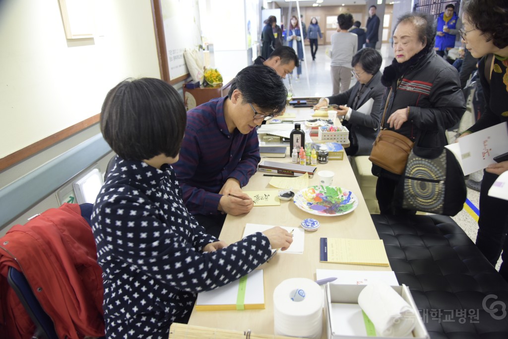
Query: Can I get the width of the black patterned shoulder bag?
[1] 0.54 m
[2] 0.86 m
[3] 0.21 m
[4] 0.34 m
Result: [4] 0.34 m
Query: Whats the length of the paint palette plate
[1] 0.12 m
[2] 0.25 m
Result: [2] 0.25 m
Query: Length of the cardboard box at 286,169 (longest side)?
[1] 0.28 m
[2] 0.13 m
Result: [1] 0.28 m
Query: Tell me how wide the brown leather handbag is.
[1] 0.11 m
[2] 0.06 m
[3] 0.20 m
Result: [3] 0.20 m
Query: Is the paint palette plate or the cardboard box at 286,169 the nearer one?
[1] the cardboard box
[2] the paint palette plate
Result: [2] the paint palette plate
